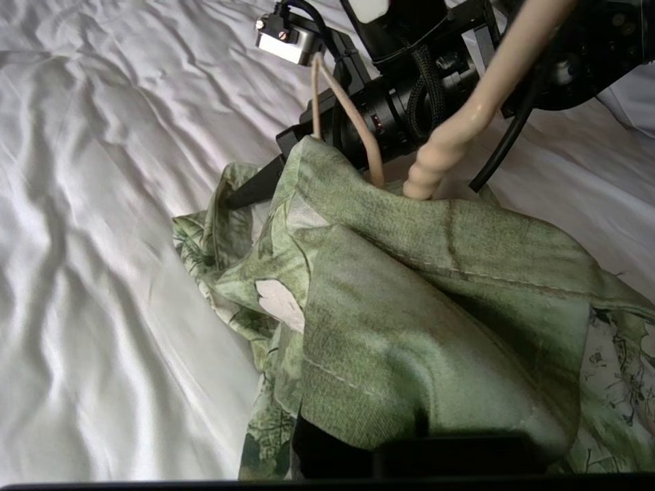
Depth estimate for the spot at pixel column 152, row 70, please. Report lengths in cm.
47.0
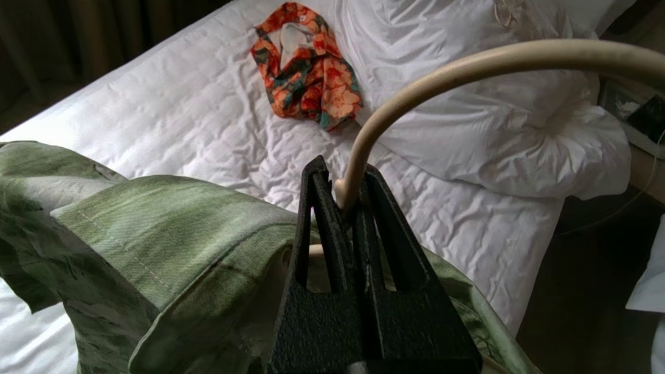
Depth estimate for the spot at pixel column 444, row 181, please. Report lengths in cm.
107.3
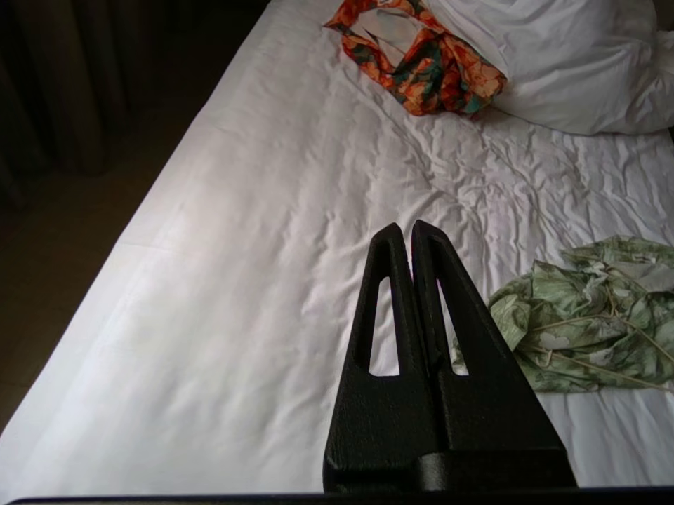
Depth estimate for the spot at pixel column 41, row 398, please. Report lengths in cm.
55.5
